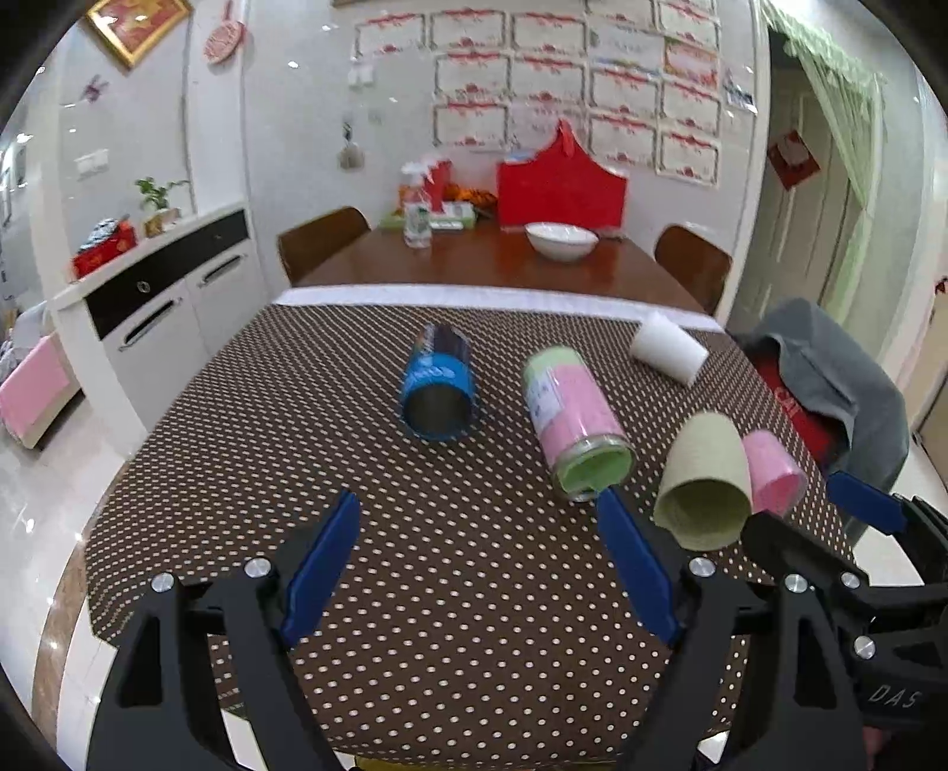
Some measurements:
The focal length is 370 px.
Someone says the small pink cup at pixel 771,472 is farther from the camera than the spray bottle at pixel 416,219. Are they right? No.
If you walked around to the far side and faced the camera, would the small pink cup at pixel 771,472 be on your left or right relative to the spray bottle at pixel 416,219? Left.
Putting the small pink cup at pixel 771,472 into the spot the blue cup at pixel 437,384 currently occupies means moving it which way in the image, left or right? Left.
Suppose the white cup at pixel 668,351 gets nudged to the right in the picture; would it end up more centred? No.
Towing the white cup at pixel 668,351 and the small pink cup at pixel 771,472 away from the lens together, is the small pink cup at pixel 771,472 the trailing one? Yes.
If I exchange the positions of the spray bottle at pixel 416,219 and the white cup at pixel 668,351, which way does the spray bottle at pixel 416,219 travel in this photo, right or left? Right.
